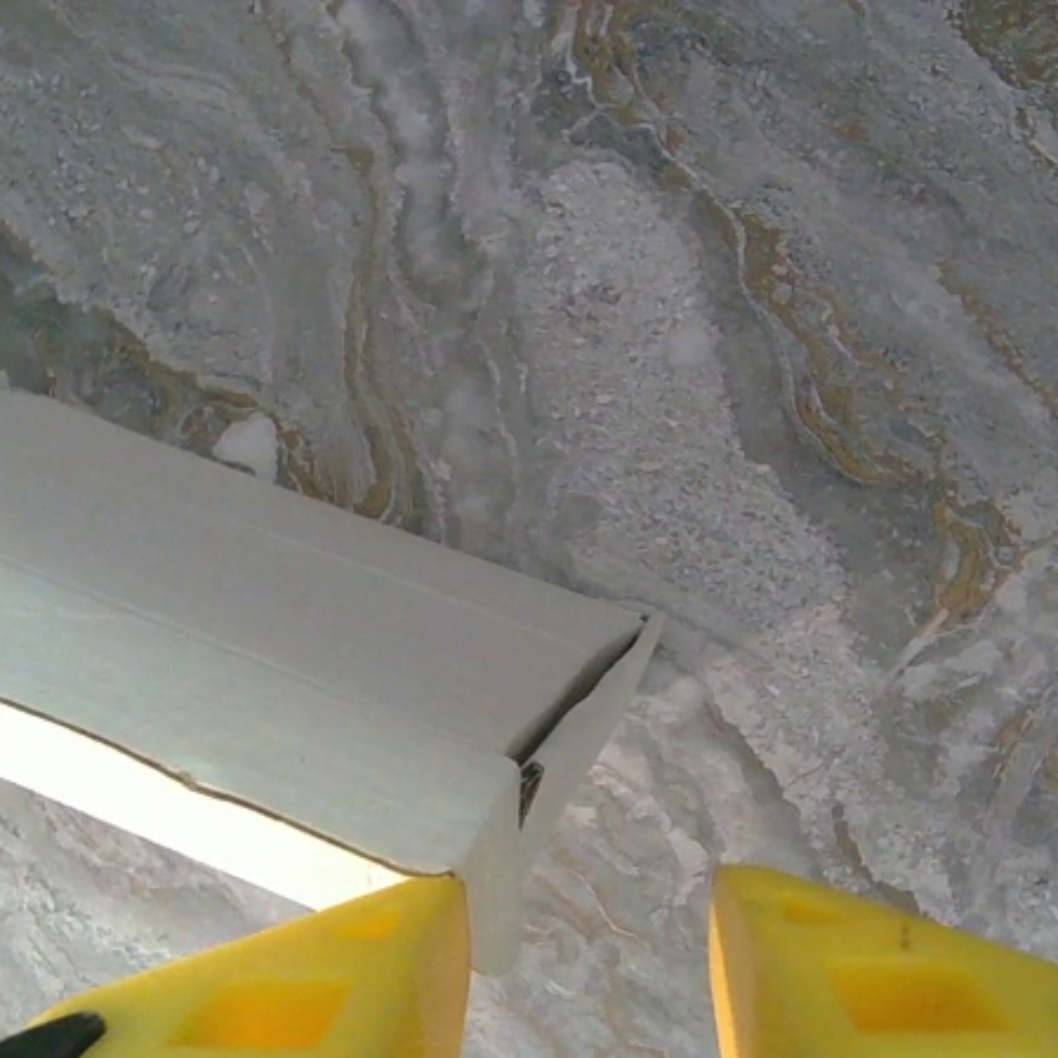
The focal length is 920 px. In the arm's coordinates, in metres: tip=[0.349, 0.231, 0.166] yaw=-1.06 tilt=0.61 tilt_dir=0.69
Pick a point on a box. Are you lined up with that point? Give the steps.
Box: pixel (175, 637)
Spot straight below the gripper: (659, 792)
Error right in the picture ≈ -0.064 m
Error up in the picture ≈ 0.033 m
Picture right, in the arm's axes = (cos(yaw), sin(yaw)) = (cos(-1.06), sin(-1.06)) = (0.489, -0.872)
Picture up, in the arm's axes = (-sin(yaw), cos(yaw)) = (0.872, 0.489)
Move = error right × picture right + error up × picture up = -0.064 × (0.489, -0.872) + 0.033 × (0.872, 0.489) = (-0.003, 0.072) m
New position = tip + move = (0.349, 0.231) + (-0.003, 0.072) = (0.346, 0.303) m
Length of the move = √((-0.003)² + 0.072²) = 0.072 m
Lined up (within 0.02 m)? 0.072 ≥ 0.02, so no
